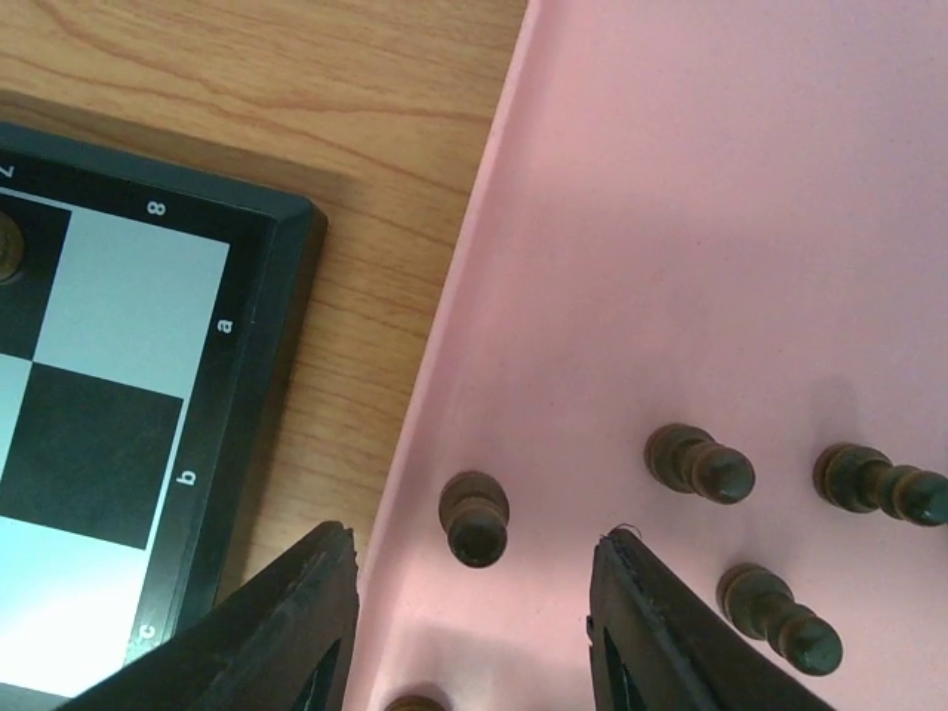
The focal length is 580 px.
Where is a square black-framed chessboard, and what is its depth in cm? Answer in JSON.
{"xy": [156, 277], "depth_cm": 11.8}
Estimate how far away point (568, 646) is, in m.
0.133
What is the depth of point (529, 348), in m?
0.134
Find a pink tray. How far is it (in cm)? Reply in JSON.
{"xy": [702, 243], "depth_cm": 13.6}
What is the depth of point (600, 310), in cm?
13.5
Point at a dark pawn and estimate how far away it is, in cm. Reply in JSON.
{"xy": [756, 599], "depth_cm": 12.5}
